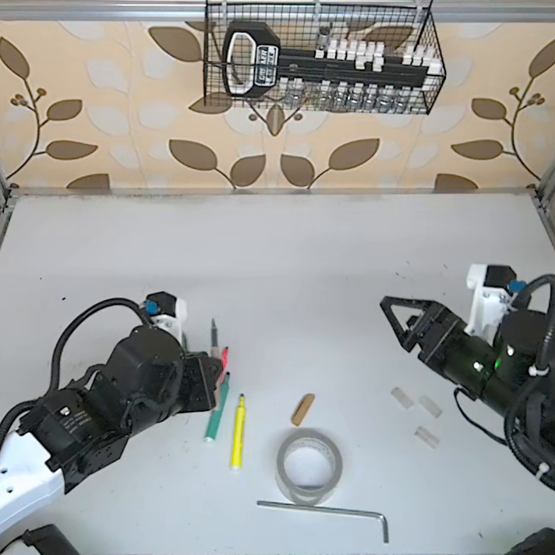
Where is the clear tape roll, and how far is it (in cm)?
(310, 465), 86.3 cm
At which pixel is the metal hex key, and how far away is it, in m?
(329, 510), 0.823 m
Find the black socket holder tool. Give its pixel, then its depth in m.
(255, 64), 0.853 m
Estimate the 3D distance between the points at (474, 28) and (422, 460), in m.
0.719
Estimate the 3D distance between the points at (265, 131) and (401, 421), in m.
0.597
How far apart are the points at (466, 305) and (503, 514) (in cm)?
37.6
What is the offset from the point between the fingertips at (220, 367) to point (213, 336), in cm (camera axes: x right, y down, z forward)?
-1.1, -4.0, 1.5
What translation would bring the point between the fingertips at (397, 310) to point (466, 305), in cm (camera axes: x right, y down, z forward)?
5.5, -1.5, -8.3
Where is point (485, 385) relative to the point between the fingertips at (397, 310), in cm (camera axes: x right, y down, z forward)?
5.5, 6.5, -13.3
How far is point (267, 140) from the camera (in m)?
1.161
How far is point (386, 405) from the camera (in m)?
0.923
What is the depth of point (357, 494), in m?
0.844
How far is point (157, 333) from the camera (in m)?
0.597
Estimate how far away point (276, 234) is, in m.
1.230
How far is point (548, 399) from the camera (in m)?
0.538
